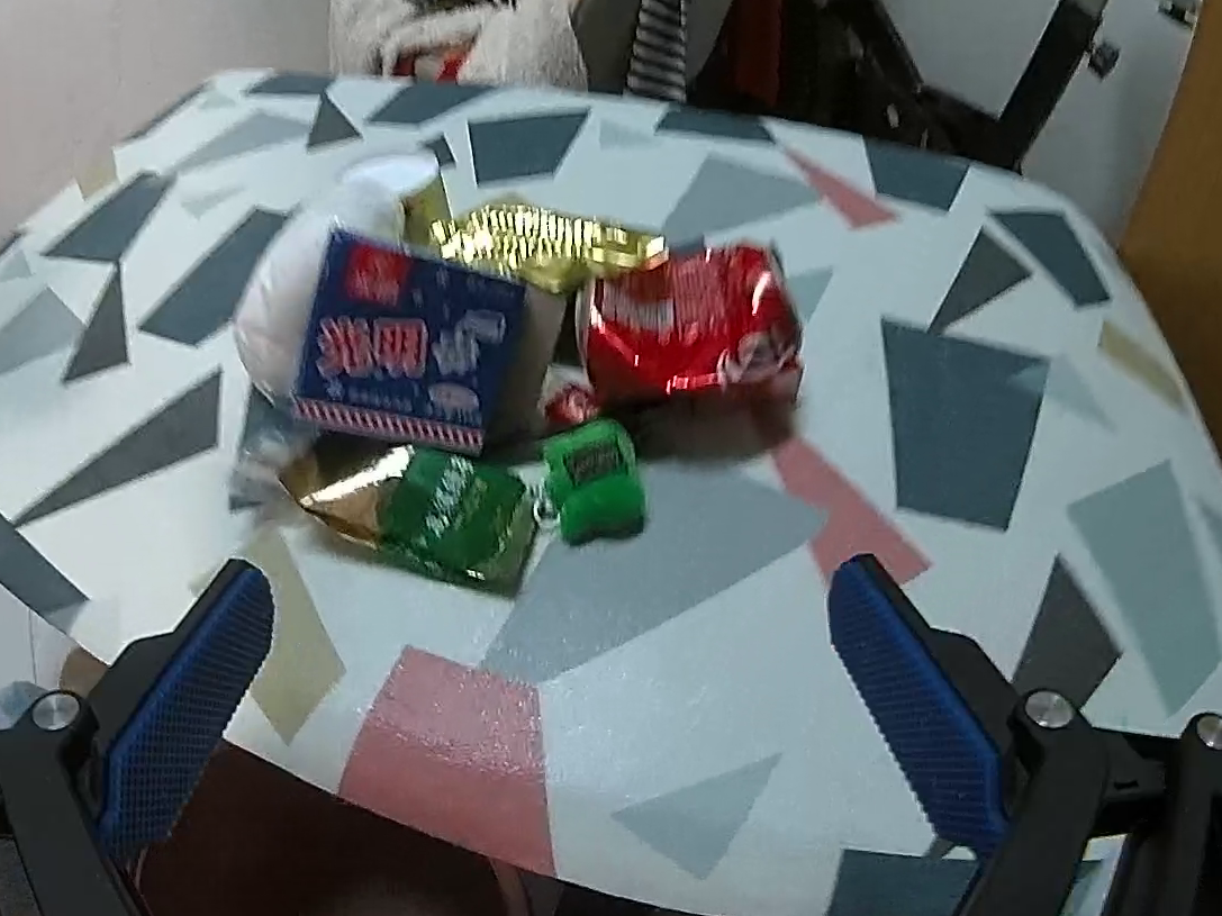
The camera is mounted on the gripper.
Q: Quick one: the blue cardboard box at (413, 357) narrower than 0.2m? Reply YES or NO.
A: YES
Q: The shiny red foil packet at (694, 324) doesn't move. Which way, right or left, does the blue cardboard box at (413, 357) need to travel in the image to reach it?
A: right
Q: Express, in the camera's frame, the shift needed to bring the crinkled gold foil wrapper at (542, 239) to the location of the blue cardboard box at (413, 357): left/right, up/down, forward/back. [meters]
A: 0.051m left, 0.063m down and 0.078m back
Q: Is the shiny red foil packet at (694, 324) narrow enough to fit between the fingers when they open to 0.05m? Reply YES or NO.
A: NO
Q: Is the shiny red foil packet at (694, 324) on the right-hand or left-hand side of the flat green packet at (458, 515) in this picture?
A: right
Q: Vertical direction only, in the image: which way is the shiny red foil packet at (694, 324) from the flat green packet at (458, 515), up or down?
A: up
